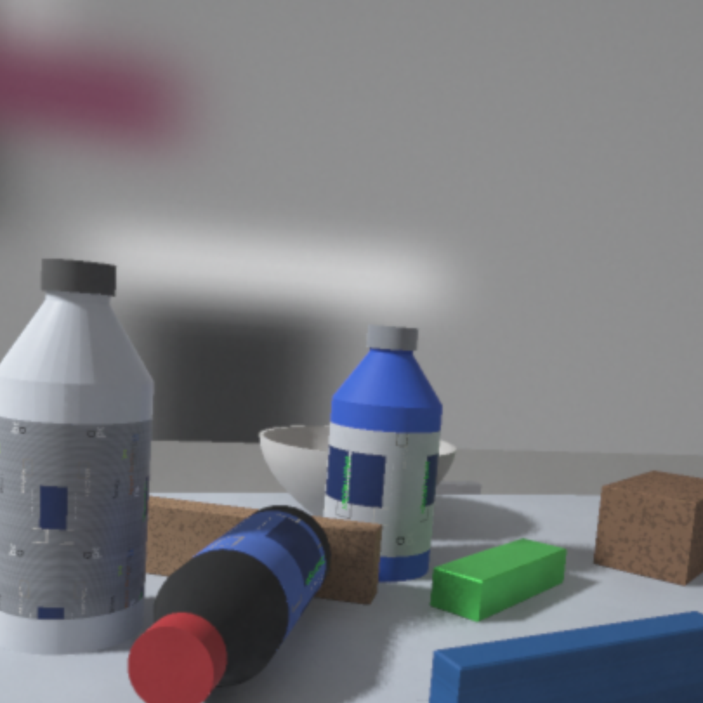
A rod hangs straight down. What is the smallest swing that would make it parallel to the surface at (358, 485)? 0 deg
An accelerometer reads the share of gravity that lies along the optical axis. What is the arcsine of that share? 2 deg
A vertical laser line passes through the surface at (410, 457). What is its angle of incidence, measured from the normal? 90 deg
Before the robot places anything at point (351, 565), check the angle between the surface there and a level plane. 90 deg
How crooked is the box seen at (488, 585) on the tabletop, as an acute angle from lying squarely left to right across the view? 50 deg
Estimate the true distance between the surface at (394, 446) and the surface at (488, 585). 9.3 cm
